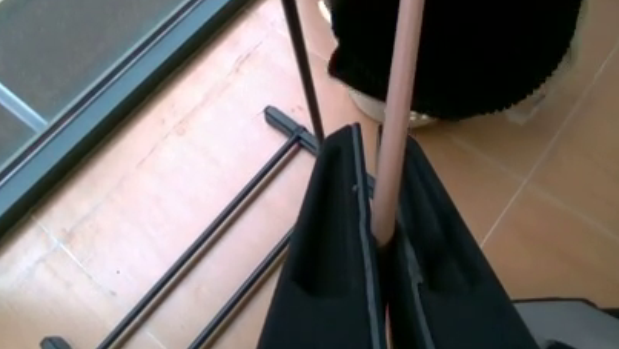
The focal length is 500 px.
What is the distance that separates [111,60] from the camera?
54.81 inches

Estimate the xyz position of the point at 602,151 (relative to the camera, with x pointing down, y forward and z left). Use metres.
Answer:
(-0.058, 1.202, -0.723)

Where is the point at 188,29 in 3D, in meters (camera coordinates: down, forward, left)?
(-0.416, 1.446, 0.348)

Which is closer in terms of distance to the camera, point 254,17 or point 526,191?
point 526,191

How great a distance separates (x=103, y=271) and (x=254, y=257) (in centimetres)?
36.7

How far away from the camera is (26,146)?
1.326 metres

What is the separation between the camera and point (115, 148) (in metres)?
1.366

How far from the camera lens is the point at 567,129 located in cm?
123.3

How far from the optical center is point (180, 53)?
4.708 feet

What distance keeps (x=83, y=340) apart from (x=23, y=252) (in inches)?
11.43

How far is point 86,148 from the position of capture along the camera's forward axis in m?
1.361

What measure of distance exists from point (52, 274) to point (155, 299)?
27.5cm

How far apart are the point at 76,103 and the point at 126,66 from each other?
16.8 centimetres

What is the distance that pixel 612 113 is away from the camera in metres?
1.237

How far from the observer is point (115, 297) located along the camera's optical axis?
1195mm

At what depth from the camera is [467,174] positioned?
1.215 meters

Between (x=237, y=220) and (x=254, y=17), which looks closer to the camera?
(x=237, y=220)

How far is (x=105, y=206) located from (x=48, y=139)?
0.810 feet

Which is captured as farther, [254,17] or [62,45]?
[254,17]

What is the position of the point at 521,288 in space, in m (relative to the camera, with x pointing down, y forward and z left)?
(0.252, 1.098, -0.470)

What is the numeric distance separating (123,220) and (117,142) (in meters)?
0.232
